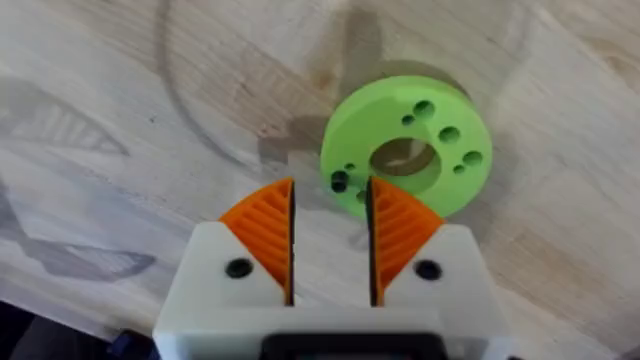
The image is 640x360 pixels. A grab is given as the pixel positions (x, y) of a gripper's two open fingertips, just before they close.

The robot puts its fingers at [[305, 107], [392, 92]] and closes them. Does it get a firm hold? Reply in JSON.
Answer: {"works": false, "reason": "finger_hits_object"}

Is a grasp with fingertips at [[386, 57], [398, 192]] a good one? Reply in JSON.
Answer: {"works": true}

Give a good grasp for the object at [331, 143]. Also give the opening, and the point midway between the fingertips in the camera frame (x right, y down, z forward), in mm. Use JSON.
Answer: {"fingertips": [[400, 190], [406, 57]], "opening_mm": 81, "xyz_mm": [42, -23, 198]}

